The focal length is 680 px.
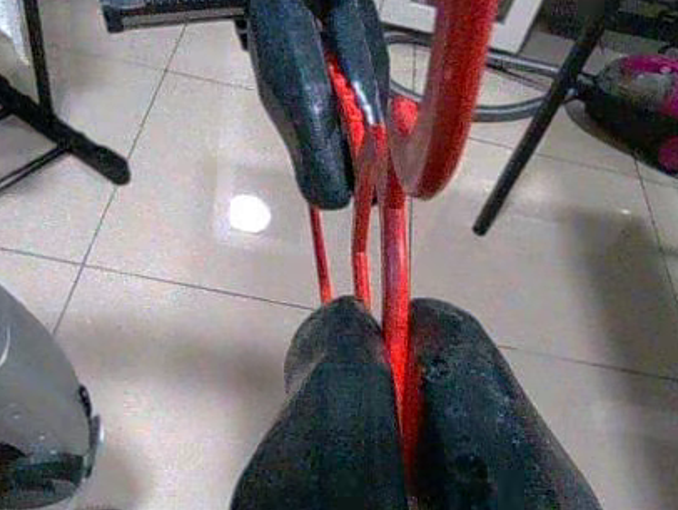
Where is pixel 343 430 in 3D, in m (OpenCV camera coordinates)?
(0.000, 0.017, 0.065)

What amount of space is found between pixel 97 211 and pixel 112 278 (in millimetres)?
157

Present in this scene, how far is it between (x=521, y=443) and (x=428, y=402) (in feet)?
0.037

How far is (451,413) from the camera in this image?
2.66 inches

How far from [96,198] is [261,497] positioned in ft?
3.998

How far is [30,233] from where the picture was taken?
111.7 cm

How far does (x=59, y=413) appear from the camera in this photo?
510 millimetres

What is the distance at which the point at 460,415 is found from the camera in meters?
0.067

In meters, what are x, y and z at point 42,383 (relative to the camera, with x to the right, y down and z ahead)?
(-0.211, 0.092, 0.475)

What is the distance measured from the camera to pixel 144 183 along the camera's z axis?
4.060 feet

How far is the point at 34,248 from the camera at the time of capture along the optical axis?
109.8 centimetres

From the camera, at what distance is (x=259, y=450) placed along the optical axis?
6.9 centimetres

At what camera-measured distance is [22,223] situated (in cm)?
112.6

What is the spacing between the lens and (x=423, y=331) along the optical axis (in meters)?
0.080

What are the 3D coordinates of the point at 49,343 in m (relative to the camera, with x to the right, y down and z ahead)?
(-0.214, 0.066, 0.495)
